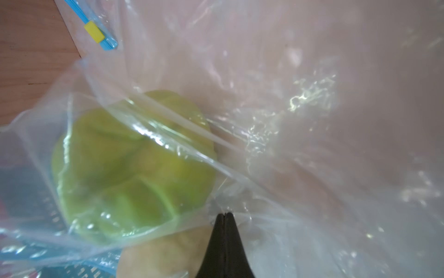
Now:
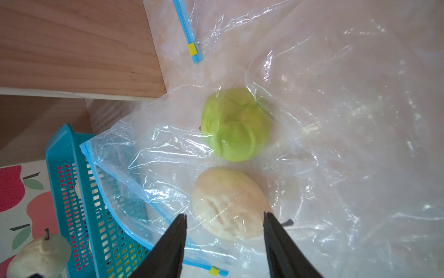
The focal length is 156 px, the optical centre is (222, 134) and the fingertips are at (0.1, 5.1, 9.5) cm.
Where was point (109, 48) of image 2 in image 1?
out of view
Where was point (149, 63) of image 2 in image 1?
[65, 63]
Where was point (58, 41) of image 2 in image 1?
out of view
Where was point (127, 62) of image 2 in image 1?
[18, 71]
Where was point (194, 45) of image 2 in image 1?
[96, 28]
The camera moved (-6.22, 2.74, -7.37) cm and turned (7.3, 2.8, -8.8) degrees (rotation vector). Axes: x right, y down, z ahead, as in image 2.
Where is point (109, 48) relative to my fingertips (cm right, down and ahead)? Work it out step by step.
Match in image 1: out of view, so can't triangulate
Depth by eye: about 21.0 cm
Right of the camera: about -15.4 cm
Down from the camera: about -10.8 cm
Offset = (right, down, depth) - fingertips = (-15.4, -10.8, 21.0) - (0.1, 5.1, 9.5) = (-15.5, -15.9, 11.5) cm
If I closed now, would that point be between the fingertips? no
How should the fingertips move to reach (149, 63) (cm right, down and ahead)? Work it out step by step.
Match in image 1: (65, 63)
Lens distortion: small
Without the rotation = (65, 63) rotated by (-7.3, -2.8, 8.8) degrees = (70, 60)
Shift in x = 70 - 149 = -79 px
Pixels from centre = 70 - 222 = -152 px
Depth = (focal length * move right - pixels from centre * move ahead) / shift = (156 * (-6.22) - (-152) * (-7.37)) / (-79) = (-970.32 - 1120.24) / (-79) = -2090.56 / (-79) = 26.5 cm
Right of the camera: about -12.4 cm
Down from the camera: about -11.3 cm
Offset = (right, down, depth) - fingertips = (-12.4, -11.3, 26.5) - (0.1, 5.1, 9.5) = (-12.5, -16.4, 17.0) cm
If I closed now, would that point be between the fingertips? no
